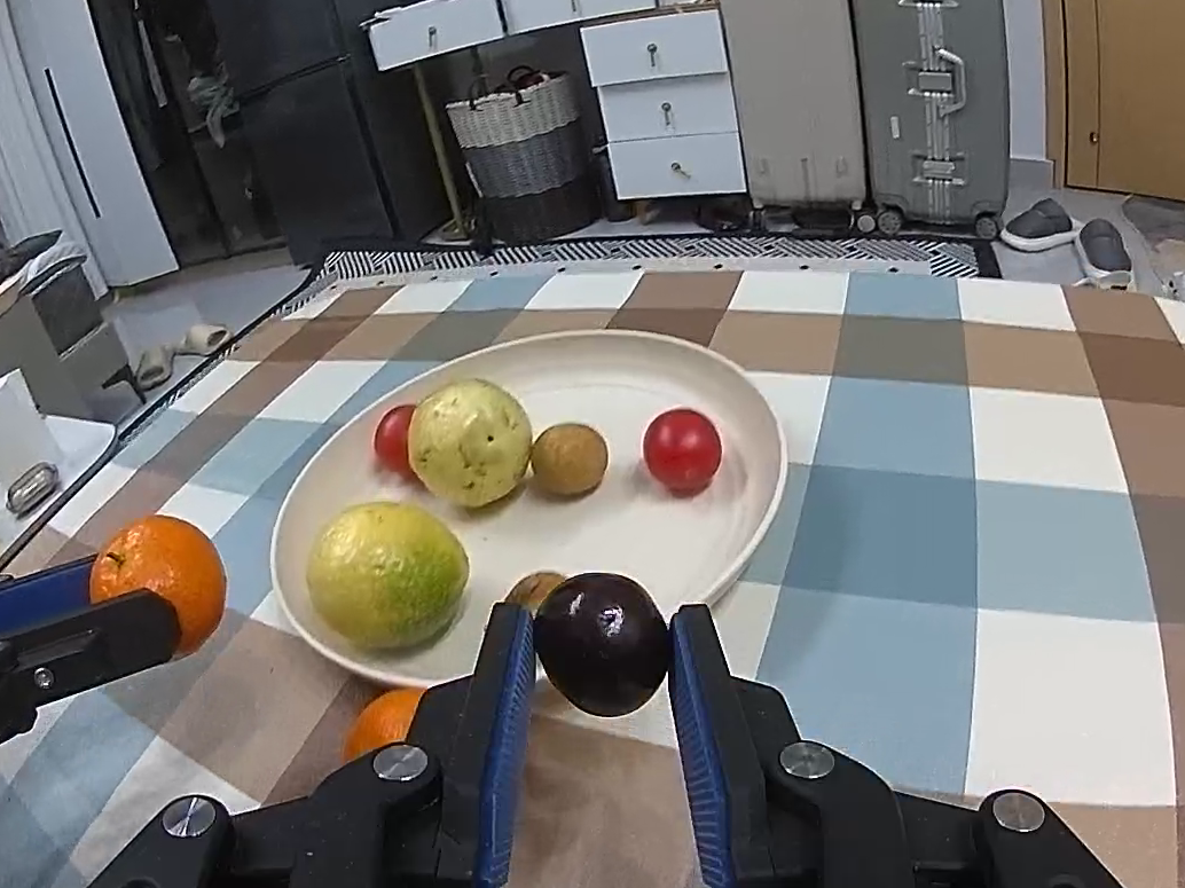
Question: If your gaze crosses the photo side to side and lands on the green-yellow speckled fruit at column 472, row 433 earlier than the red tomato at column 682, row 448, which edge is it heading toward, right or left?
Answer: Right.

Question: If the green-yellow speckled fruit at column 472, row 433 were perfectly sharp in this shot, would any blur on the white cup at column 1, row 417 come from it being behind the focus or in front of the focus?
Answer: Behind the focus.

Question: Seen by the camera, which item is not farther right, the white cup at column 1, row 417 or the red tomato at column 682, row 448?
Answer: The white cup.

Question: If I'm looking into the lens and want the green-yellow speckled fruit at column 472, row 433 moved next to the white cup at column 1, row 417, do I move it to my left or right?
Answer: Right.

